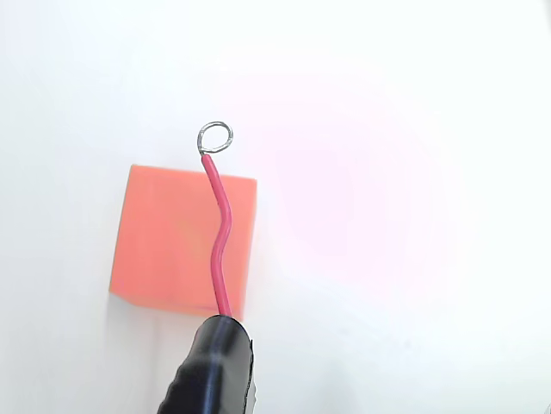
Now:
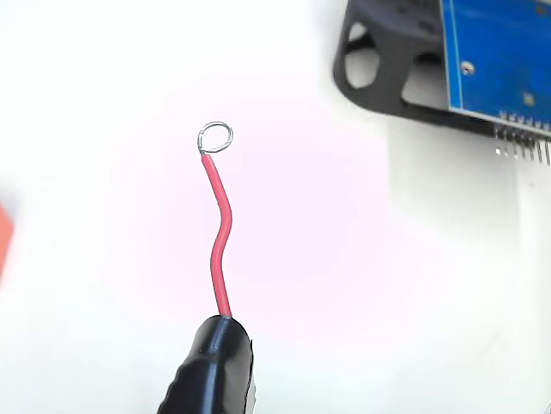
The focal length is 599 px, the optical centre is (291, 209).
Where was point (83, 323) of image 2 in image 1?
[354, 306]
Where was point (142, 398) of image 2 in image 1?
[430, 389]
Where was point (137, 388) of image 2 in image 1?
[425, 378]
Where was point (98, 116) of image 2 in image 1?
[324, 31]
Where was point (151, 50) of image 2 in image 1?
out of view
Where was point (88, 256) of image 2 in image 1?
[349, 218]
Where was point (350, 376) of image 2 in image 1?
out of view
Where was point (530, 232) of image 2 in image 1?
out of view
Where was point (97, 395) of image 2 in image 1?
[380, 393]
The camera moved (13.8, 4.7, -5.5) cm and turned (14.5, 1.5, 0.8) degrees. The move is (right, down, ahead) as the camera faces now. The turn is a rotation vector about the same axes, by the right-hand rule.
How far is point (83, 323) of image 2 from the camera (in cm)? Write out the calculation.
Same point in image 1: (354, 306)
Lens distortion: too large to triangulate
Depth ≈ 30.3 cm
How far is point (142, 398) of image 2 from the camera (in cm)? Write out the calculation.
Same point in image 1: (430, 389)
Lens distortion: too large to triangulate
Depth ≈ 28.6 cm
